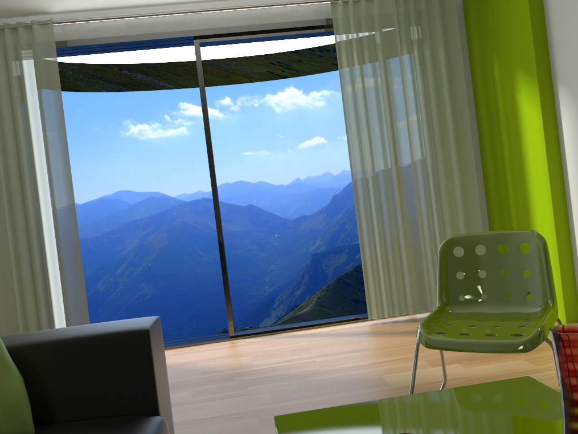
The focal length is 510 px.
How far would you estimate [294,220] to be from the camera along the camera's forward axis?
10.3 m

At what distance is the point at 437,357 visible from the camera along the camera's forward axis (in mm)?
2973

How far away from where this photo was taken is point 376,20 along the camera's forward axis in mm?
4020

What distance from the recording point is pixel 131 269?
9710 millimetres

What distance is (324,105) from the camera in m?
10.2

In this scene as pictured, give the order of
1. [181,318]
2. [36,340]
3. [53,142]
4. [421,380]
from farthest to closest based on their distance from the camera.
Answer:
[181,318]
[53,142]
[421,380]
[36,340]

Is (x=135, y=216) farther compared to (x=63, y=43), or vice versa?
(x=135, y=216)

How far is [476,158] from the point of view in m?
4.23

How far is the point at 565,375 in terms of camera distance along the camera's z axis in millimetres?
654

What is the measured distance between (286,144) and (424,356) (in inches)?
301

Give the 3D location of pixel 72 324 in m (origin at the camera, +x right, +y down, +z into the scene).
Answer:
(-1.61, 0.80, 3.77)

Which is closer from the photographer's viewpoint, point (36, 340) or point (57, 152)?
point (36, 340)

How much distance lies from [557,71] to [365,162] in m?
1.45

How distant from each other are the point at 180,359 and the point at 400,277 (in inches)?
71.1

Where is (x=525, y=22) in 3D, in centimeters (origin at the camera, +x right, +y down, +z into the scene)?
(159, -131, 340)

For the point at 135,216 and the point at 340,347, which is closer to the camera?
the point at 340,347

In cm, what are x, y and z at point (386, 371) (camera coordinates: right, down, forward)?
(55, 86, 283)

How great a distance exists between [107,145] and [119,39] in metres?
6.07

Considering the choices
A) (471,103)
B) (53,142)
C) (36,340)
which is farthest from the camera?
(471,103)

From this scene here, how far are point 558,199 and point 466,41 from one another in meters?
1.64

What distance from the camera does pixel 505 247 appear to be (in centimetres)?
401

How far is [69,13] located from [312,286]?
7.41 m

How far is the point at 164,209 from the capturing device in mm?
9942
